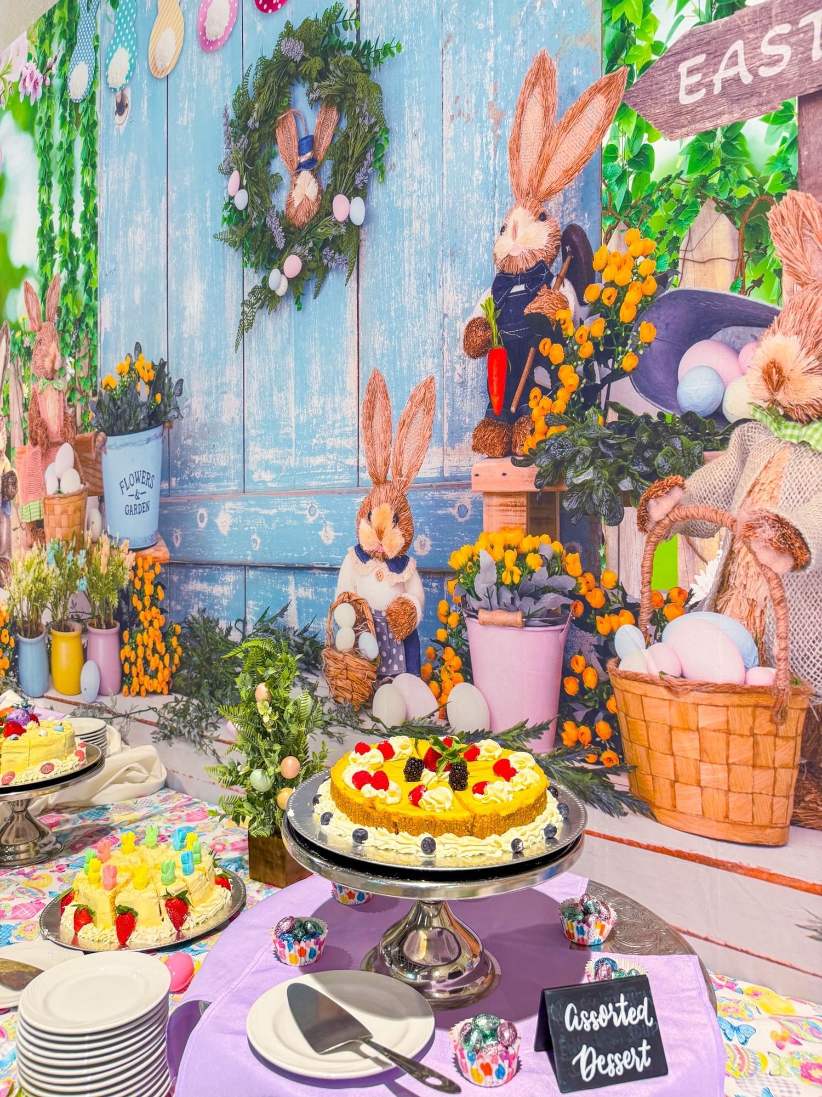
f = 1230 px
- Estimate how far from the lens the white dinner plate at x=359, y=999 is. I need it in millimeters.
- Around 1284 mm.
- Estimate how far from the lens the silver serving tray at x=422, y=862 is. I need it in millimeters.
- Around 1336 mm.
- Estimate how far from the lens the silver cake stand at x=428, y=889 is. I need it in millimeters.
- Around 1302 mm.
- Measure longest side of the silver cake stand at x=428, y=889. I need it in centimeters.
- Around 31.5 cm, longest side.
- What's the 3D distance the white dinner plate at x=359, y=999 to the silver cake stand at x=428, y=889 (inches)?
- approx 5.2 in
